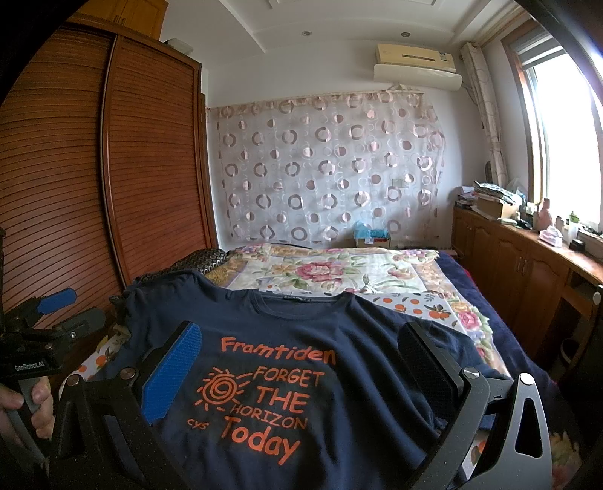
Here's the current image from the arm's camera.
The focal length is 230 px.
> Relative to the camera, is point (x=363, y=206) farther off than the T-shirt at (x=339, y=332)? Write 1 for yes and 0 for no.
1
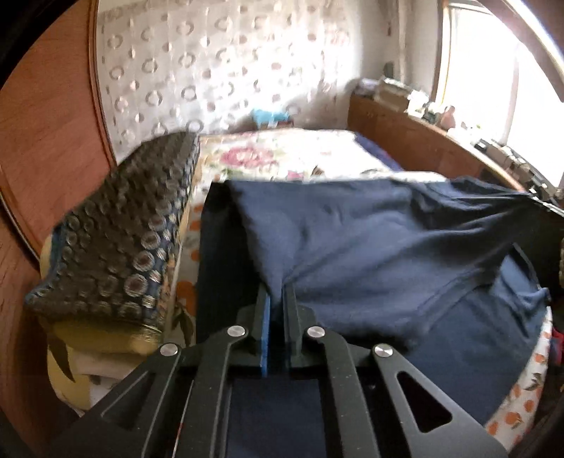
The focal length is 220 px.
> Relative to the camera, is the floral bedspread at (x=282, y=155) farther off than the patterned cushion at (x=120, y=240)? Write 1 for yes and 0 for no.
1
